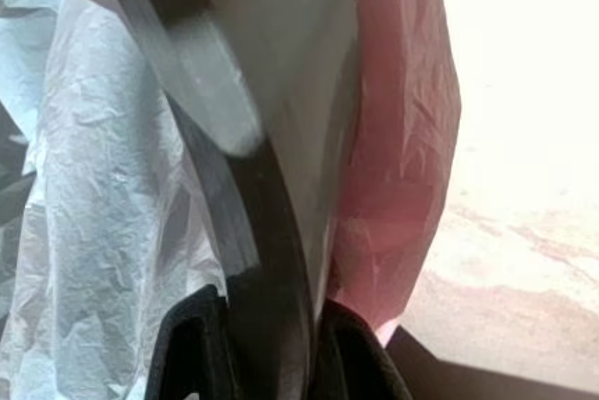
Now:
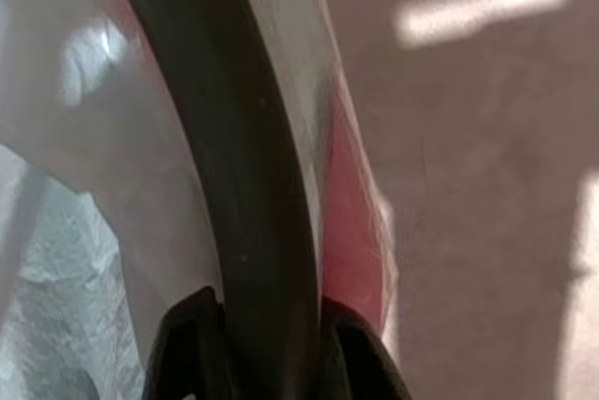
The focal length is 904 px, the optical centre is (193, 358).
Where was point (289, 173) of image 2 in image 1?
on the gripper
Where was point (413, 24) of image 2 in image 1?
out of view
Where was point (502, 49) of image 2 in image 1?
out of view
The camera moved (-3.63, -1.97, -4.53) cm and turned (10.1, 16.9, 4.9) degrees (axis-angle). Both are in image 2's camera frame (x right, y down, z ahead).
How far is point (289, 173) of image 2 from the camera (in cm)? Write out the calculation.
Same point in image 1: it moves with the camera, so can't triangulate
Depth by eye ≈ 10.2 cm
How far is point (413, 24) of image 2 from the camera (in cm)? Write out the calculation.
Same point in image 1: out of view, so can't triangulate
Depth by eye ≈ 37.5 cm
